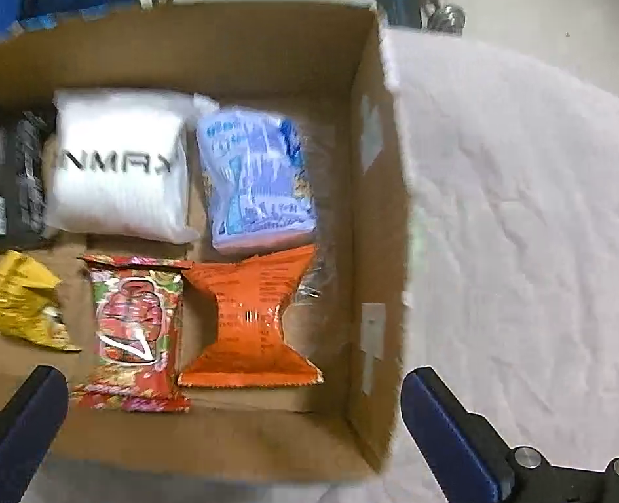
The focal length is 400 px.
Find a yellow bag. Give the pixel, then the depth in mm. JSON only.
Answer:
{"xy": [22, 302], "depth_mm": 210}

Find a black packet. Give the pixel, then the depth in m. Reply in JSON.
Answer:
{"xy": [10, 194], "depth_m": 0.249}

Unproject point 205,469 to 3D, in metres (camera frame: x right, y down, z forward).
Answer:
(-0.043, 0.098, 0.157)

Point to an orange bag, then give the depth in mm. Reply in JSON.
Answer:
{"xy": [257, 320], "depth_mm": 218}

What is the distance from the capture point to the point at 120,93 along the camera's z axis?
0.253m

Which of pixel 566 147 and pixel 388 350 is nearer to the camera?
pixel 388 350

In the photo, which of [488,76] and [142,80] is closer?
[142,80]

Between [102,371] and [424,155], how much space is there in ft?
0.917

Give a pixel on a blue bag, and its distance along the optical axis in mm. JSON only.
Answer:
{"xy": [257, 179], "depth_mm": 240}

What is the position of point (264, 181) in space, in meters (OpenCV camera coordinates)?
(-0.027, -0.042, 0.243)

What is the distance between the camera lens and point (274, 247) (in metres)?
0.253

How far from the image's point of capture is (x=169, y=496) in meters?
0.243

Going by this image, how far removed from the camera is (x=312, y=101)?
0.298m

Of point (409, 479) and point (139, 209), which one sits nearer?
point (139, 209)

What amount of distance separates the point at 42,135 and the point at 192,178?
0.136 metres

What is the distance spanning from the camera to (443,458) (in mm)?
89

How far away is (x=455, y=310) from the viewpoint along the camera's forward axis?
0.945 ft

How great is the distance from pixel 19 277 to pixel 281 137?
0.646 ft

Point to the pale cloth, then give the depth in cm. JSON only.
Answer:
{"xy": [530, 236], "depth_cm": 30.3}

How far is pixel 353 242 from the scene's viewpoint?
11.13 inches

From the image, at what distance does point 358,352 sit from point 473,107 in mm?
225

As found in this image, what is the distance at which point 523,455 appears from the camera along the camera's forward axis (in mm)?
75

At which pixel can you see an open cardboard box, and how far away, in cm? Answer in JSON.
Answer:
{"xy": [373, 230], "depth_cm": 23.6}
